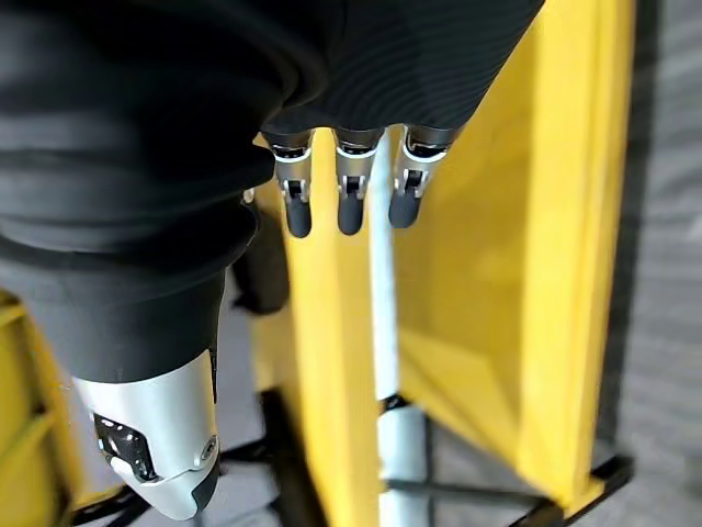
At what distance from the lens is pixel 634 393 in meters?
0.53

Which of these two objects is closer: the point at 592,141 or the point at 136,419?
the point at 136,419

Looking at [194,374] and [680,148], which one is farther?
[680,148]

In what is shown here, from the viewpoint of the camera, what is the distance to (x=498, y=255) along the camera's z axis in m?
0.51

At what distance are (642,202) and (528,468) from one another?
417 millimetres

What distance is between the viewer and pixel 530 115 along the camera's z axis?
1.433ft

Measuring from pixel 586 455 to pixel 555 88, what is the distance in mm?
469

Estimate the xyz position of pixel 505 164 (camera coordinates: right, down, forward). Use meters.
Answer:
(0.238, -0.160, 0.479)

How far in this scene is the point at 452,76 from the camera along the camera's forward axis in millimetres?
76

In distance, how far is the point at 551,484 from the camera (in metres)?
0.48

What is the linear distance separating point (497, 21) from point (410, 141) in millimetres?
54

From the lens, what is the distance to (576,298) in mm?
416

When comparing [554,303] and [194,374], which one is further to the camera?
[554,303]

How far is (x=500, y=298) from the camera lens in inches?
20.41

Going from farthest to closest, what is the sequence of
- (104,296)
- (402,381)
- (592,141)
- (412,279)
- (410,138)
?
(402,381) > (412,279) > (592,141) > (410,138) > (104,296)

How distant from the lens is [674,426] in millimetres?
484

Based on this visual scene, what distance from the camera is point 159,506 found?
90mm

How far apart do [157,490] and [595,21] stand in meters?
0.52

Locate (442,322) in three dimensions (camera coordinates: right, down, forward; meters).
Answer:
(0.205, 0.080, 0.650)

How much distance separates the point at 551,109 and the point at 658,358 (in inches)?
15.22

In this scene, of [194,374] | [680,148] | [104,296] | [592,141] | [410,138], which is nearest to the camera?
[104,296]

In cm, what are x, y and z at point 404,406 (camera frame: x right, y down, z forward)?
(16.7, 30.1, 81.8)
